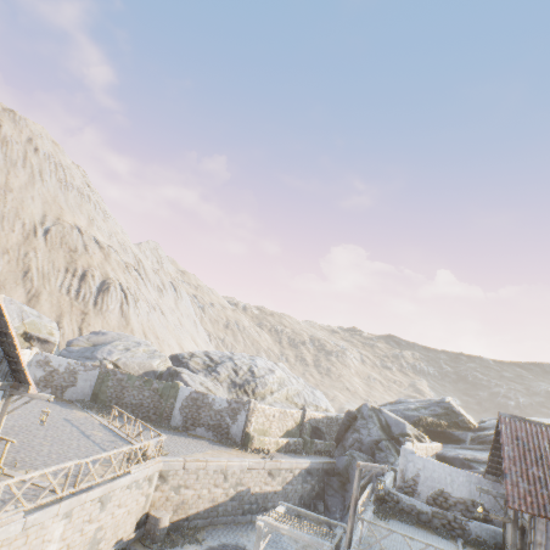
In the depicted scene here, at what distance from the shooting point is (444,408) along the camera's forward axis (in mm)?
35654

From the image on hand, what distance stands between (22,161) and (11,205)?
16677mm

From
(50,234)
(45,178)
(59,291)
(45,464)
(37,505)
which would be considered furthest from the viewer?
(45,178)

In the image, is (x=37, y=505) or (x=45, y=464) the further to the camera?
(x=45, y=464)

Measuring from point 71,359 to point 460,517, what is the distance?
94.0 ft

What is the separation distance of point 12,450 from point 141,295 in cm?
5567

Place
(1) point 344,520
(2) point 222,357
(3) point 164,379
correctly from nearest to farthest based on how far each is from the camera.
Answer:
(1) point 344,520 < (3) point 164,379 < (2) point 222,357

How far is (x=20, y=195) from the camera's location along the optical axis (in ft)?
225

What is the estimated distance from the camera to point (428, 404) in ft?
119

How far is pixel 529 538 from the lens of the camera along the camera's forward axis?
542 inches

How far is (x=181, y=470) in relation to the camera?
68.6 feet

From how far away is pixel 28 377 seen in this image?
565 inches

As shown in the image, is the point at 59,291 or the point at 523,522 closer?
the point at 523,522

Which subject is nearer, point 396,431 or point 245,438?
point 245,438

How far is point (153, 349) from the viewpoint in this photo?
37468mm

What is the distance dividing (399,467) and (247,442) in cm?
1050

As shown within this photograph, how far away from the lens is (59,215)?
7334 cm

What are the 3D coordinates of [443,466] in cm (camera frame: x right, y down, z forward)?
(871, 990, 2022)

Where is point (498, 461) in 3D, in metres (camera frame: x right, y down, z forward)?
(10.36, 8.66, 18.14)

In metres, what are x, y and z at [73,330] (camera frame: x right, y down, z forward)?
(-26.41, 7.29, 51.45)

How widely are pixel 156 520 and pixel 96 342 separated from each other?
22331mm

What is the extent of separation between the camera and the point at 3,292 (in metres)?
49.9

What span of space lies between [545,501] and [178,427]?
22.7 metres
